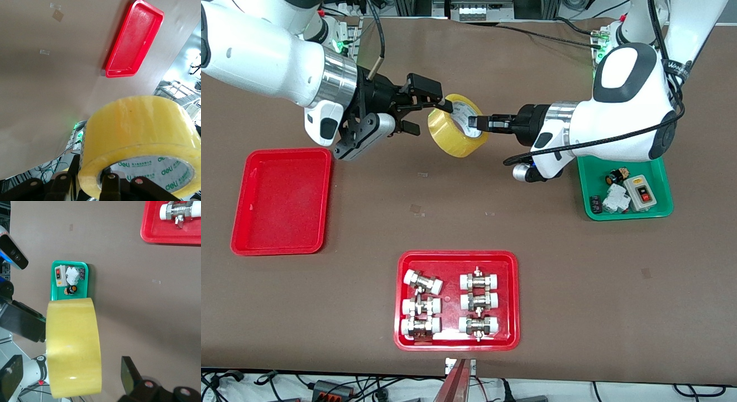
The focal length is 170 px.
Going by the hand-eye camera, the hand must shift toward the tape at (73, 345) up.
